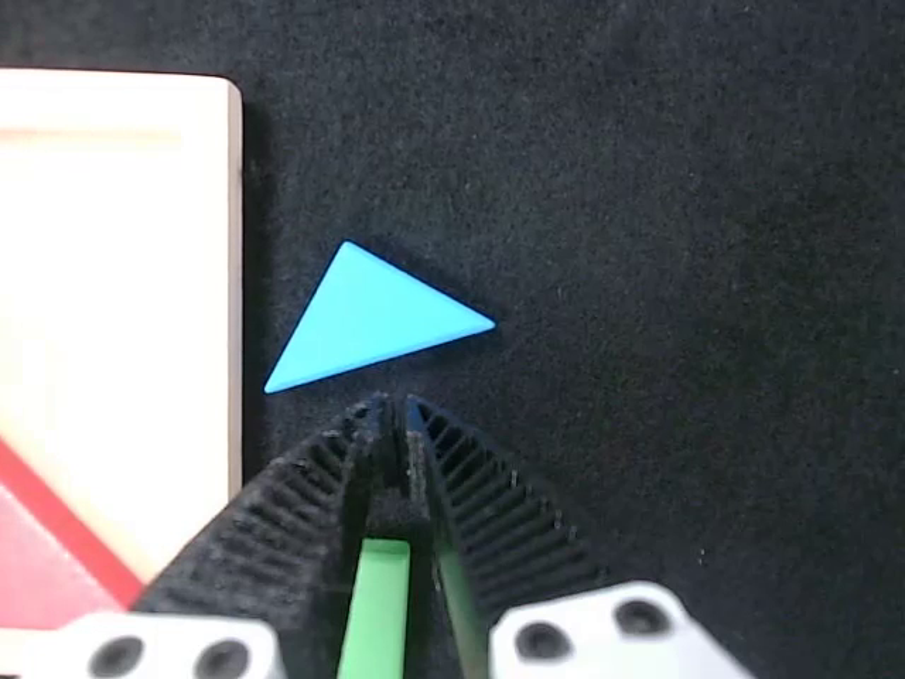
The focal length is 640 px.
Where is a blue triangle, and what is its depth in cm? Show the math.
Position in the image: (369, 314)
Edge pixels: (346, 242), (380, 360)
Size in the image = √((380 − 346)² + (360 − 242)²) = 123 px
Real size ≈ 2.4 cm
Distance = focal length × real size ÷ size in the image = 640 × 2.4 ÷ 123 = 12.5 cm
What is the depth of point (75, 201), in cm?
13.1
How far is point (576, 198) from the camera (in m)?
0.133
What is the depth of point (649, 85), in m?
0.132
